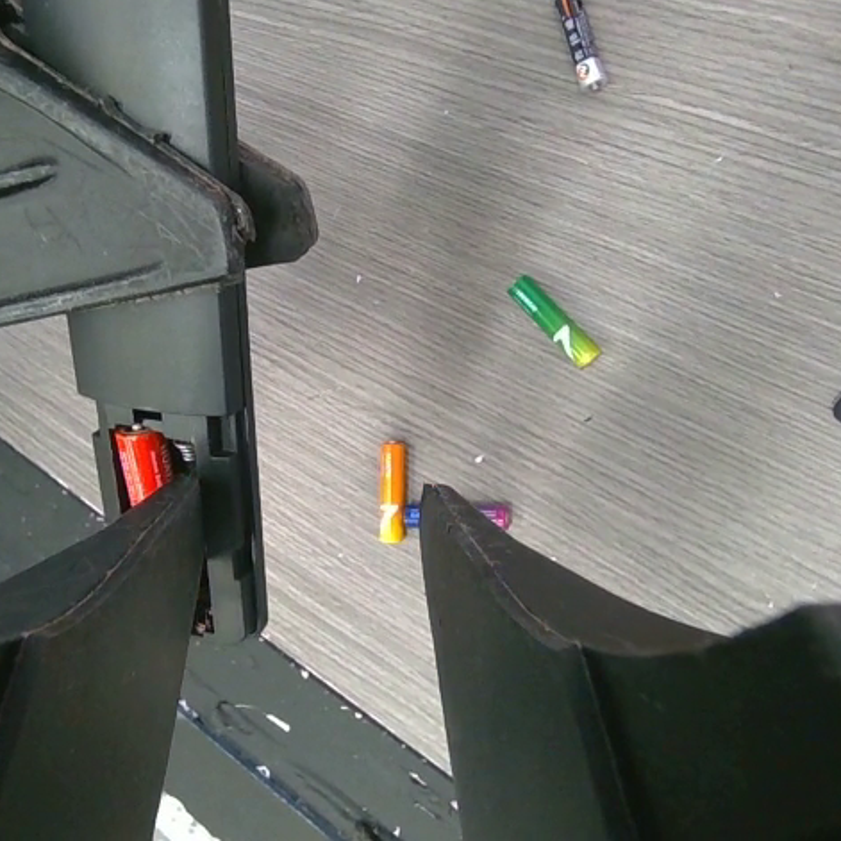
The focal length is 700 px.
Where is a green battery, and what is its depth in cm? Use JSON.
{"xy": [579, 349], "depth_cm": 26.3}
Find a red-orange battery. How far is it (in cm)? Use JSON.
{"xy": [143, 449], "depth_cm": 13.8}
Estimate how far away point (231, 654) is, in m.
0.343
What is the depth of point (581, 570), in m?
0.274
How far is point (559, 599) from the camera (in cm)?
8.5
